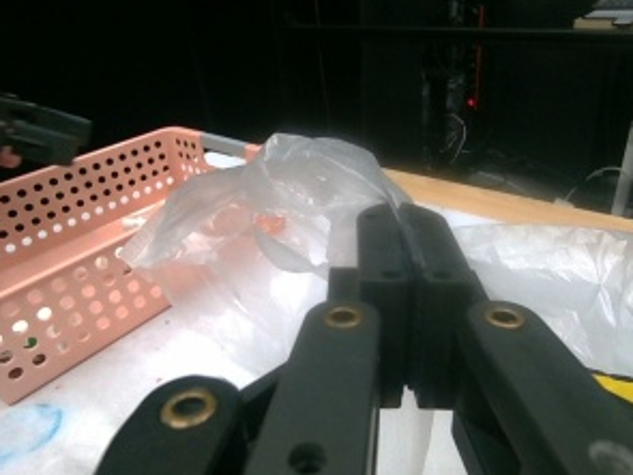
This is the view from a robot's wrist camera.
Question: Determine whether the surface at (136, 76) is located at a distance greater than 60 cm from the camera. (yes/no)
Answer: yes

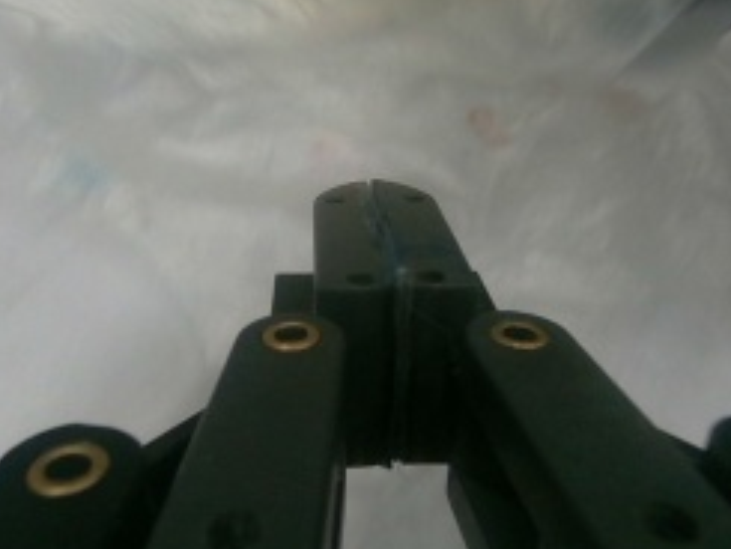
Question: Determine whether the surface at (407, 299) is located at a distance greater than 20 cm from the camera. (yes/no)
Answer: no

